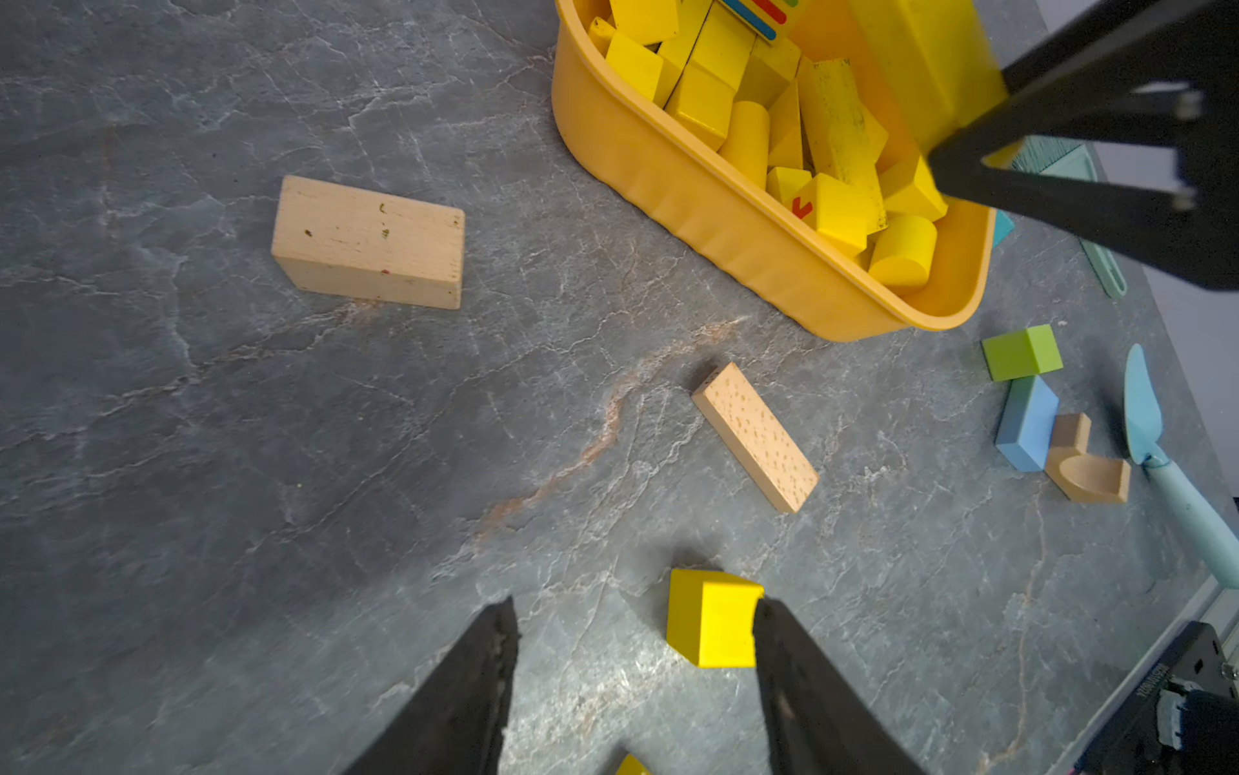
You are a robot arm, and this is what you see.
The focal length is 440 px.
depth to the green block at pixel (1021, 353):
12 in
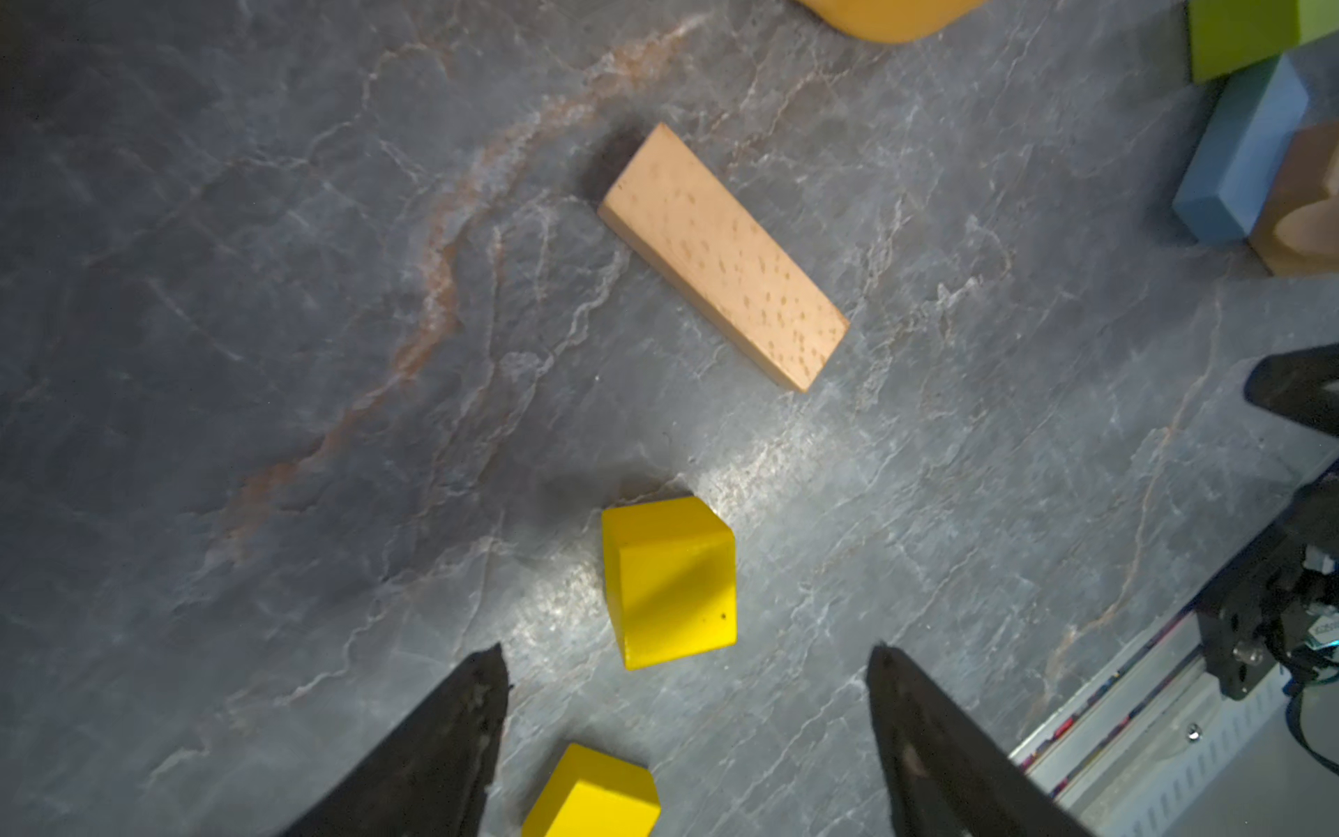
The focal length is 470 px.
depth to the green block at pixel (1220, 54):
7 in
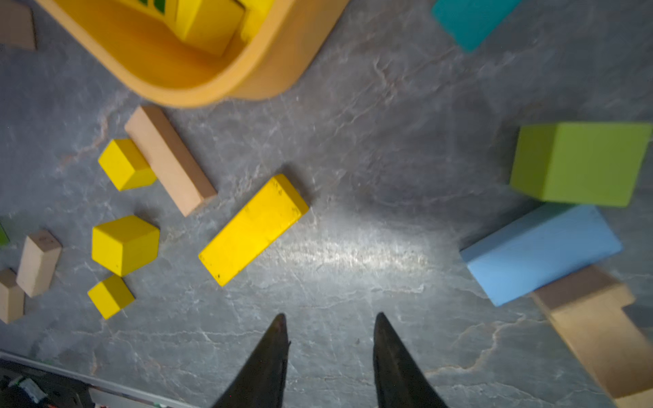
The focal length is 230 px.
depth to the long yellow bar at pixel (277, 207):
6 in
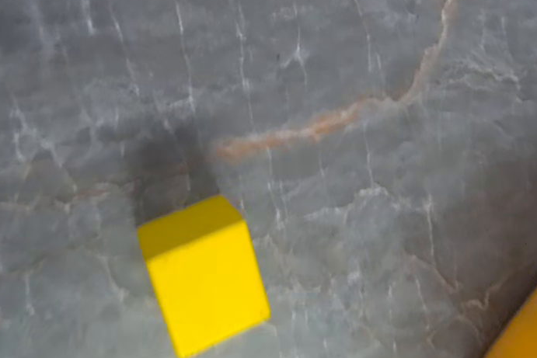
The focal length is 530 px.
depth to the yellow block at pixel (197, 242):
6 in
